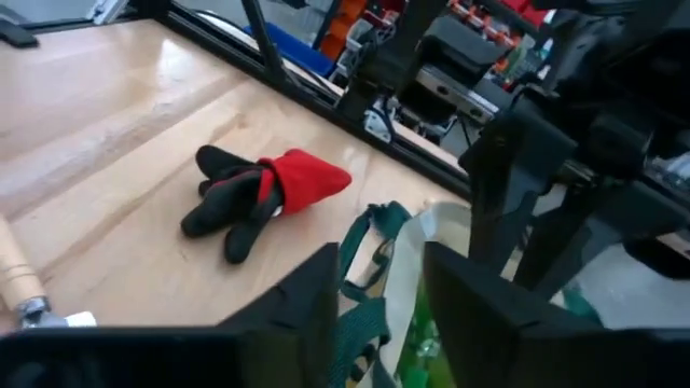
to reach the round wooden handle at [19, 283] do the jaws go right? nope
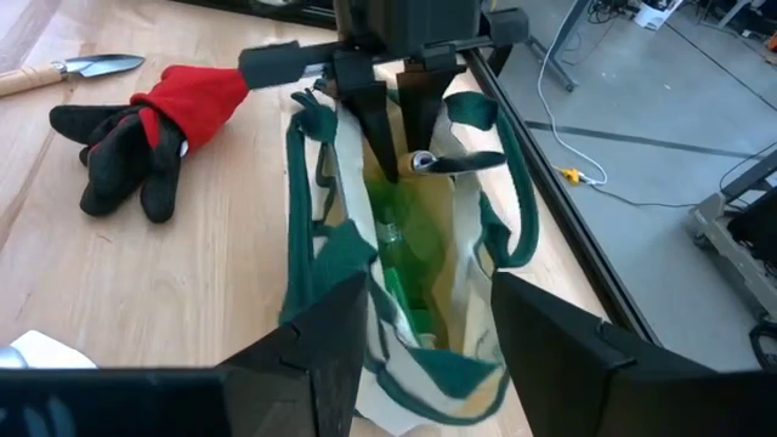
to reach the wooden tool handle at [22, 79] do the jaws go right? nope
